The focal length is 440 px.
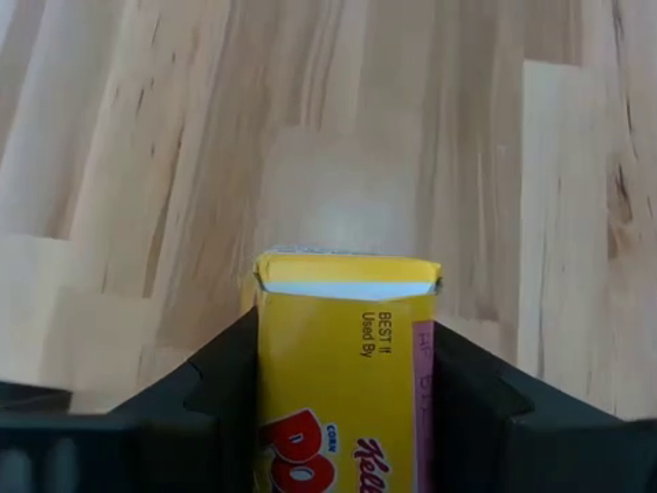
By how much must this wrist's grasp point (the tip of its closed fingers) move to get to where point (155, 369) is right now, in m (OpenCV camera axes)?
(-0.084, 0.037, 0.092)

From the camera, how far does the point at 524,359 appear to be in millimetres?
217

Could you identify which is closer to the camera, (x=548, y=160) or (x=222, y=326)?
(x=222, y=326)

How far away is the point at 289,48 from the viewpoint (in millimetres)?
243

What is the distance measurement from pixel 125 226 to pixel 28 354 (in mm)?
75

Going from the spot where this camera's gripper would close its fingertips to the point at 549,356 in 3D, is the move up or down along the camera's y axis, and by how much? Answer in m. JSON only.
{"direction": "down", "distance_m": 0.033}

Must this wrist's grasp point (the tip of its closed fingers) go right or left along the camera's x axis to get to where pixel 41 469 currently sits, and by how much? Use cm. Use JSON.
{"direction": "left", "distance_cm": 2.6}

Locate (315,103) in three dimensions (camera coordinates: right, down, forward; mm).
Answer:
(-7, -76, 237)

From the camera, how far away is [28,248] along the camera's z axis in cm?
20.9

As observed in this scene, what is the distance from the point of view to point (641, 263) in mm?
232

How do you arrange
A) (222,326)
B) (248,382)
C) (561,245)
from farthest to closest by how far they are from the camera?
(561,245) → (222,326) → (248,382)

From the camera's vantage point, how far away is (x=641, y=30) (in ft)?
0.859

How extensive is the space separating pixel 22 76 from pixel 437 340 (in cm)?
26.0

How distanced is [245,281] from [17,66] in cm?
17.4

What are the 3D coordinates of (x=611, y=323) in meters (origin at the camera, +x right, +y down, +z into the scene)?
(0.137, 0.038, 0.224)

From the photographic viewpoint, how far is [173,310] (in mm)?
208

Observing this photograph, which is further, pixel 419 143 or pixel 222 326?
pixel 419 143

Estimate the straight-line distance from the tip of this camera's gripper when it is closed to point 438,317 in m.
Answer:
0.120

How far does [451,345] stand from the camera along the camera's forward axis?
8.4 centimetres

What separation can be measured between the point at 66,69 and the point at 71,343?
14.7cm

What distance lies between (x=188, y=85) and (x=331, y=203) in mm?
101

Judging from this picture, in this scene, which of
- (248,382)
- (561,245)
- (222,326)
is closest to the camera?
(248,382)

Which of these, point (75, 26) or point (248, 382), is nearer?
point (248, 382)

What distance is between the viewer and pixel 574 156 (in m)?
0.242

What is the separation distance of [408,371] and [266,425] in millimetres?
25

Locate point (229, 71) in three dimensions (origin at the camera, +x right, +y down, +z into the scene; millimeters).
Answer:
(-54, -95, 238)

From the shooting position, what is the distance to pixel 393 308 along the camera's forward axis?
7.5cm
